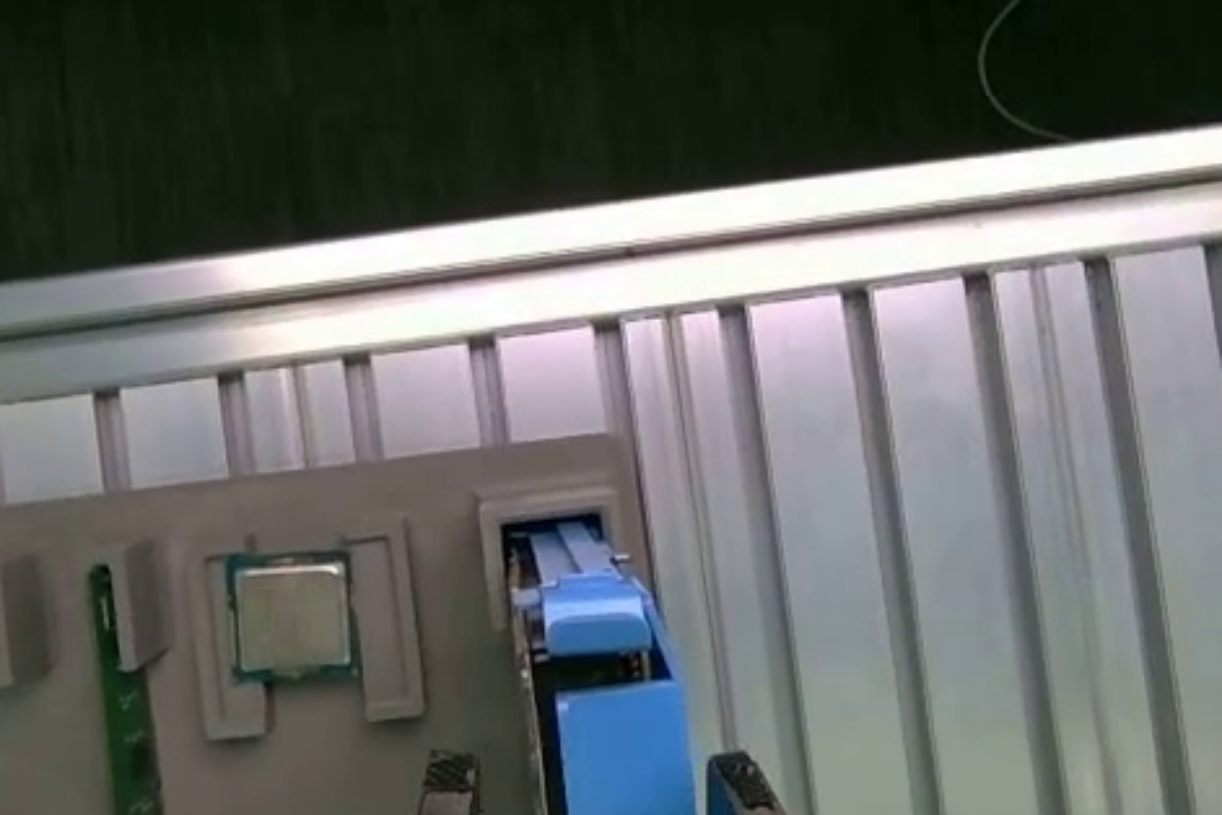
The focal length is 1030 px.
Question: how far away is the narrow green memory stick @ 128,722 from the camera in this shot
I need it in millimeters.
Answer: 293 millimeters.

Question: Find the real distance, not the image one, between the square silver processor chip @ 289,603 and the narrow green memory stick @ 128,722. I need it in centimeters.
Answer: Just about 5.7 centimeters.

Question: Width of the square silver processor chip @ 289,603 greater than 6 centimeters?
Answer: no

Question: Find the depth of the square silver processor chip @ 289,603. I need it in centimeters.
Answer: Maybe 29.8 centimeters.

